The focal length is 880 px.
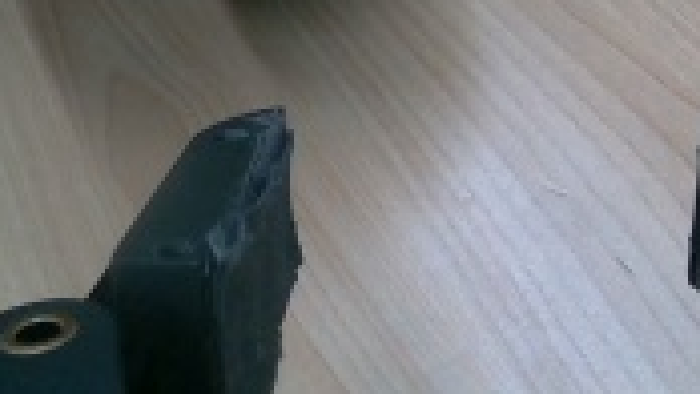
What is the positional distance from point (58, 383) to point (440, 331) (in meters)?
0.14

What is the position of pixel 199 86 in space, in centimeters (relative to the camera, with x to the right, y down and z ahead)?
(-4.2, -3.2, 25.1)

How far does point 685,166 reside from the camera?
0.21 meters

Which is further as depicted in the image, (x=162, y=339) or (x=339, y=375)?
(x=339, y=375)

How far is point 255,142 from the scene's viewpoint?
9.3 cm

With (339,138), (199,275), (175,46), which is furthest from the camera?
(175,46)

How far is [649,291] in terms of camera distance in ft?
0.65

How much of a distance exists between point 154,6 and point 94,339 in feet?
0.71

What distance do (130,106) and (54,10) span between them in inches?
1.99

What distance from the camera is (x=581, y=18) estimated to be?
240 millimetres

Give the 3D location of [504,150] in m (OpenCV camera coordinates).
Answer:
(0.040, -0.012, 0.223)

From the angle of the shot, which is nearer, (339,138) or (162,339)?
(162,339)

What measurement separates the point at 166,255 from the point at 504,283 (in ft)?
0.47

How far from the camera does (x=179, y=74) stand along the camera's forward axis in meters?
0.25

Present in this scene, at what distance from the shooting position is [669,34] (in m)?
0.23

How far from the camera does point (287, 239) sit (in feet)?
0.31

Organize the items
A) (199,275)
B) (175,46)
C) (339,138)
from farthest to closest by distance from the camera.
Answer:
1. (175,46)
2. (339,138)
3. (199,275)

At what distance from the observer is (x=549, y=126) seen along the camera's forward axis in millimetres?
225

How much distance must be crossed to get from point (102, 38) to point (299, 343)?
11.8 centimetres

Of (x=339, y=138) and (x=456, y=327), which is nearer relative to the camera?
(x=456, y=327)

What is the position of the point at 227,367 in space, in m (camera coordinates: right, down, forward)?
(-0.010, 0.014, 0.074)

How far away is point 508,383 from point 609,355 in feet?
0.08

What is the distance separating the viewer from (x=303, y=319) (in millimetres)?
210
